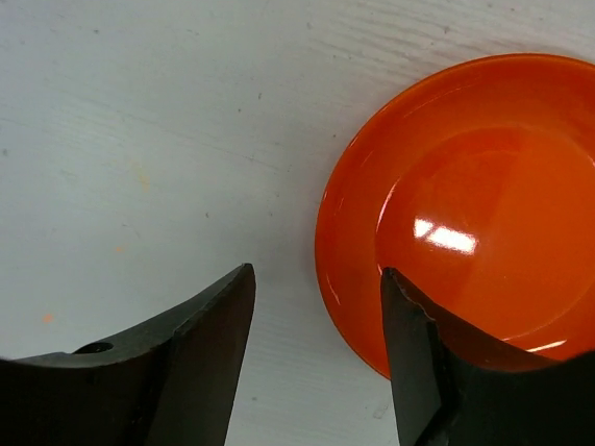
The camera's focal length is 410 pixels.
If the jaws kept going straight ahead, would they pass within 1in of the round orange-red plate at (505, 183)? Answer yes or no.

no

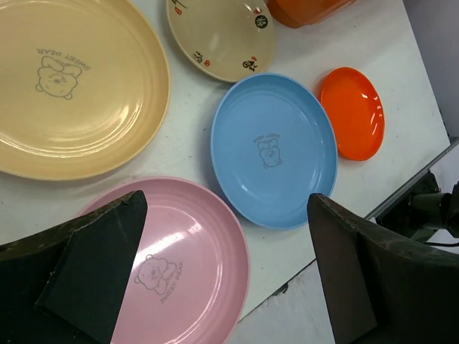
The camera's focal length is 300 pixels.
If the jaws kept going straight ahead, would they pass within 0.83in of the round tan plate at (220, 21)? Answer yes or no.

no

